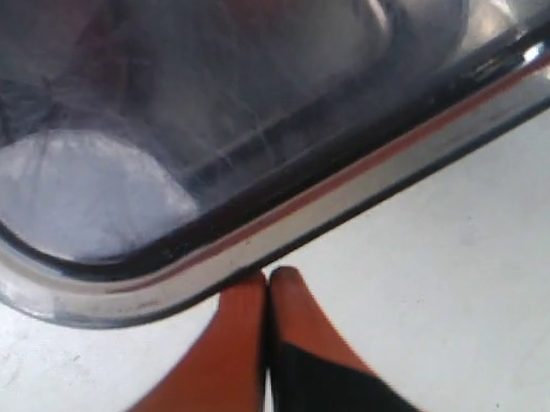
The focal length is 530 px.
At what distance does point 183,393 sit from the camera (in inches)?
2.83

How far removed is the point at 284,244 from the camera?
0.383ft

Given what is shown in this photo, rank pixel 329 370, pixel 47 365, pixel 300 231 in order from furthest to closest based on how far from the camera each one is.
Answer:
pixel 47 365
pixel 300 231
pixel 329 370

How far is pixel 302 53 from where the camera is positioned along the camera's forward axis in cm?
17.9

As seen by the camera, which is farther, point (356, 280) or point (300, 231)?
point (356, 280)

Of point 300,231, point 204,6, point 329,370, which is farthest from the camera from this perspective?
point 204,6

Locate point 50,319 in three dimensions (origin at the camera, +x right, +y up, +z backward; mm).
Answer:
(-48, -24, -115)

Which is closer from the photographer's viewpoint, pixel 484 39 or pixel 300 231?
pixel 300 231

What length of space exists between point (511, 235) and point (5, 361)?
0.190 metres

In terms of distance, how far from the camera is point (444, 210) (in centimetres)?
18.9

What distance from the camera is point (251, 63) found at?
180mm

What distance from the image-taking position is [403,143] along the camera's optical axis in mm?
121

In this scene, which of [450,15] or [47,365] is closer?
[450,15]

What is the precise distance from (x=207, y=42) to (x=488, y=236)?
12.0cm

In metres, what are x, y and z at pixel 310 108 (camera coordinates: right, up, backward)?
(0.012, 0.034, -0.182)

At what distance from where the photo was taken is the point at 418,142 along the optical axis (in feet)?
0.395

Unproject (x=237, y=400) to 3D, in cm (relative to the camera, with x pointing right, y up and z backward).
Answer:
(-0.5, -2.5, -7.0)

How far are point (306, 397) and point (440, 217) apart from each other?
0.433 feet

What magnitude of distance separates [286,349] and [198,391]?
17 millimetres

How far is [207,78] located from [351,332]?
0.105 m

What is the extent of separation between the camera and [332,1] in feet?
0.578

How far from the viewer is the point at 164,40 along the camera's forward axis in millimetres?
179

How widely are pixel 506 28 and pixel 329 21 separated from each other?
0.196ft
